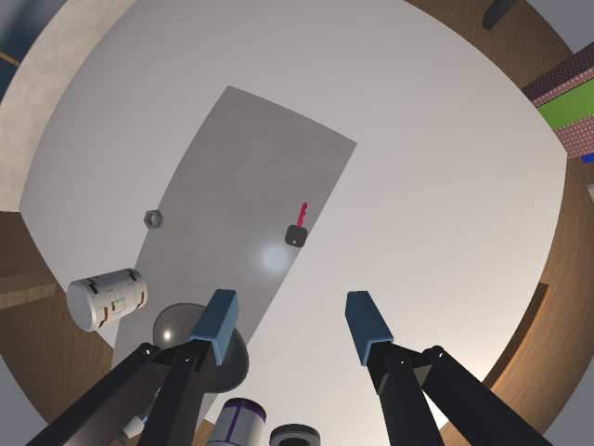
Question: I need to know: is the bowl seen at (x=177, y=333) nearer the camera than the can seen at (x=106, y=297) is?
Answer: No

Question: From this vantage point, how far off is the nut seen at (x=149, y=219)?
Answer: 11.8 inches

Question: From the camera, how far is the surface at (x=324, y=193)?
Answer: 11.8 inches

